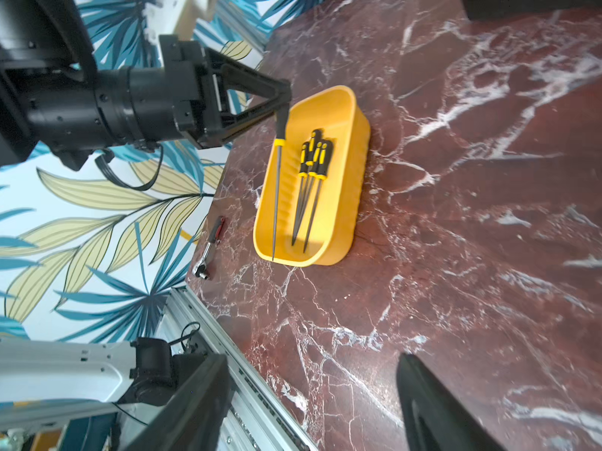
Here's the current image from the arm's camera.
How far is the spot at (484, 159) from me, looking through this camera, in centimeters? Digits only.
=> 26.1
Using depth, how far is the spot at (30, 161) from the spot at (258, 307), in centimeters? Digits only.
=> 53.6
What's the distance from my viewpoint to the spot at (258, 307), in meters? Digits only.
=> 0.463
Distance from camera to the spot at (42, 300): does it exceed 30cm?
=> Yes
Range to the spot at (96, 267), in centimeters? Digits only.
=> 63.5
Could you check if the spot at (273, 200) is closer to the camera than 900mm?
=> Yes
